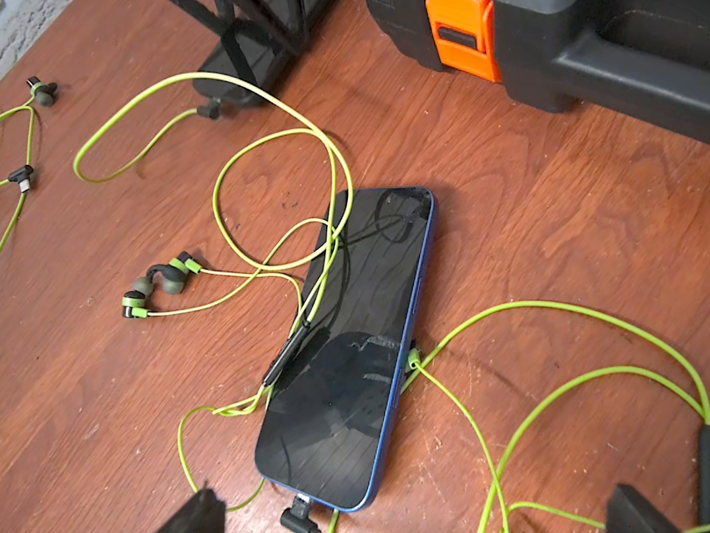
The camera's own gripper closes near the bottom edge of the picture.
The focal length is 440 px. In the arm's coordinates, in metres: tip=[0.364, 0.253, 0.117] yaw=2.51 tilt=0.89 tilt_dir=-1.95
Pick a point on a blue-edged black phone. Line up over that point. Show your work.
Blue-edged black phone: at (353, 351)
Going straight down, the gripper lands at: (491, 487)
Offset right in the image ≈ -0.060 m
Offset up in the image ≈ 0.054 m
Image right, in the arm's axes = (cos(yaw), sin(yaw)) = (cos(2.51), sin(2.51)) = (-0.807, 0.590)
Image up, in the arm's axes = (-sin(yaw), cos(yaw)) = (-0.590, -0.807)
Move = offset right × image right + offset up × image up = -0.060 × (-0.807, 0.590) + 0.054 × (-0.590, -0.807) = (0.017, -0.079) m
New position = tip + move = (0.364, 0.253) + (0.017, -0.079) = (0.381, 0.174) m
Distance to move = √(0.017² + (-0.079)²) = 0.081 m
Lined up before the move (within 0.02 m)? 0.081 ≥ 0.02, so no
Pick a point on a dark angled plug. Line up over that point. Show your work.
Dark angled plug: at (300, 520)
Going straight down, the gripper lands at: (491, 487)
Offset right in the image ≈ -0.082 m
Offset up in the image ≈ -0.013 m
Image right, in the arm's axes = (cos(yaw), sin(yaw)) = (cos(2.51), sin(2.51)) = (-0.807, 0.590)
Image up, in the arm's axes = (-sin(yaw), cos(yaw)) = (-0.590, -0.807)
Move = offset right × image right + offset up × image up = -0.082 × (-0.807, 0.590) + (-0.013) × (-0.590, -0.807) = (0.074, -0.038) m
New position = tip + move = (0.364, 0.253) + (0.074, -0.038) = (0.438, 0.215) m
Distance to move = √(0.074² + (-0.038)²) = 0.083 m
Lined up before the move (within 0.02 m)? 0.083 ≥ 0.02, so no
